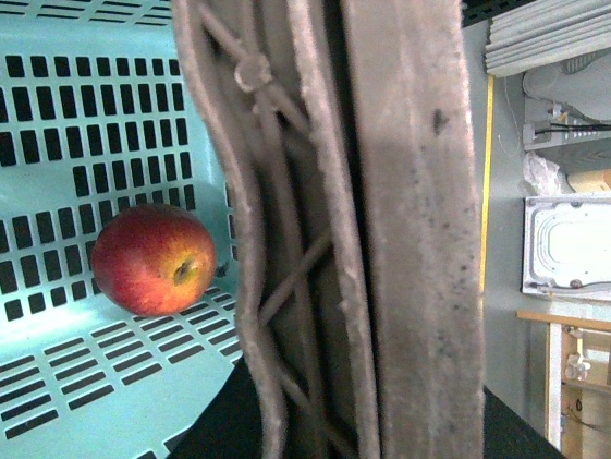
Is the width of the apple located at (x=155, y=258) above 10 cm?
No

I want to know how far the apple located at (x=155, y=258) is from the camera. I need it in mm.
Roughly 249 mm

